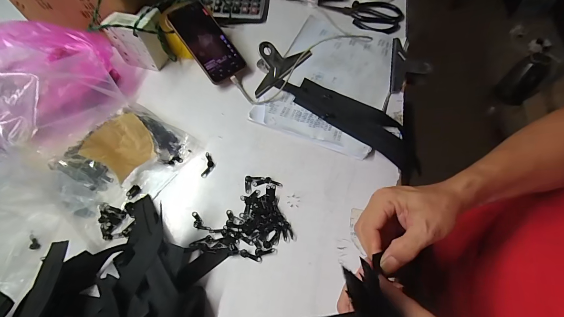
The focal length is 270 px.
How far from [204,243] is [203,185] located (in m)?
0.088

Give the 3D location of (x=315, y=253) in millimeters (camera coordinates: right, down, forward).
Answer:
(43, 124, 351)

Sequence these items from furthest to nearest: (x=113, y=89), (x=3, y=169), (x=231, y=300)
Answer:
(x=113, y=89) > (x=3, y=169) > (x=231, y=300)

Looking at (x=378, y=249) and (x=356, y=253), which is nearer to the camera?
(x=378, y=249)

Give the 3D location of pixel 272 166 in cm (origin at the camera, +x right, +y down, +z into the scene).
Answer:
(-1.5, 1.3, 42.0)

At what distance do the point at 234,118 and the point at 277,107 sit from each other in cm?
8.0

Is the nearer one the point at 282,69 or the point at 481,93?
the point at 282,69

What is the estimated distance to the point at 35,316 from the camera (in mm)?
286

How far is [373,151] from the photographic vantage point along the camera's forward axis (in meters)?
0.414

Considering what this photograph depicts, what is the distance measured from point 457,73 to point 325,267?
6.396ft

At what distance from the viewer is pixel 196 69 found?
1.740 ft

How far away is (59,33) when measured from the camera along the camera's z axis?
1.639 feet

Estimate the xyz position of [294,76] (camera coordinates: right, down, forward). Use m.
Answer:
(0.023, -0.153, 0.502)

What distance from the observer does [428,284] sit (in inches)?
15.73

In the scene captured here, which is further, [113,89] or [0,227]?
[113,89]

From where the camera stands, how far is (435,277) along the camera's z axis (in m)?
0.401

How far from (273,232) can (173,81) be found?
1.187 feet

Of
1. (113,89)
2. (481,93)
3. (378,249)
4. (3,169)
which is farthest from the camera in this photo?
(481,93)

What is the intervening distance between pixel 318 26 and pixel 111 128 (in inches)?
17.40

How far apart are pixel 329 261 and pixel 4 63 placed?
0.725 m

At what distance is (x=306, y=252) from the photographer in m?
0.352

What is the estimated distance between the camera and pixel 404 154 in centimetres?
42.2

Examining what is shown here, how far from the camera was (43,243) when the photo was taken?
383mm
